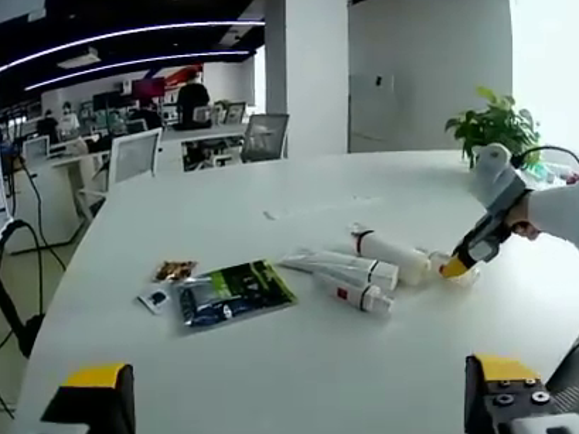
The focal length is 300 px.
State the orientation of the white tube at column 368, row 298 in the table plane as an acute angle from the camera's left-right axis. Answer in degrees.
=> ~44 deg
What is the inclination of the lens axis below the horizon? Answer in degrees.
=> ~22 deg
